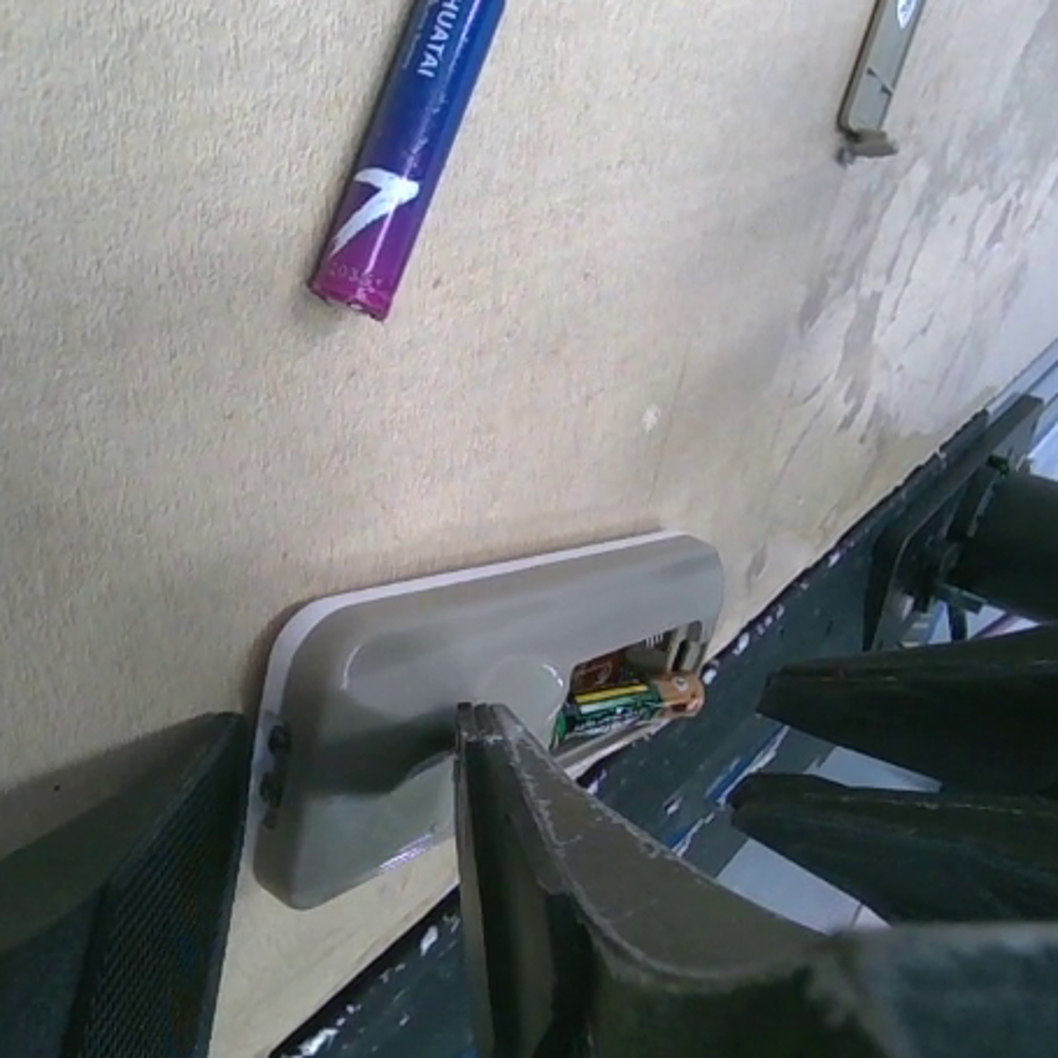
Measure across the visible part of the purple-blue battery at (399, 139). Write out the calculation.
Physical span ≈ 1.0 cm
Edges: (368, 128), (446, 158)
Span in pixels = sqrt((446 - 368)^2 + (158 - 128)^2) = 84 px
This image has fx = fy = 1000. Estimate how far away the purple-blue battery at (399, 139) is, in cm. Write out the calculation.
Depth = focal length * physical span / span in pixels = 1000 * 1.0 / 84 = 11.9 cm
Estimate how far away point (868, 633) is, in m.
0.420
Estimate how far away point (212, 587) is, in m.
0.136
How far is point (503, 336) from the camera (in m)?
0.165
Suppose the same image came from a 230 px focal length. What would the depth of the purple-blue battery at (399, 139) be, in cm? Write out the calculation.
Depth = focal length * physical span / span in pixels = 230 * 1.0 / 84 = 2.7 cm
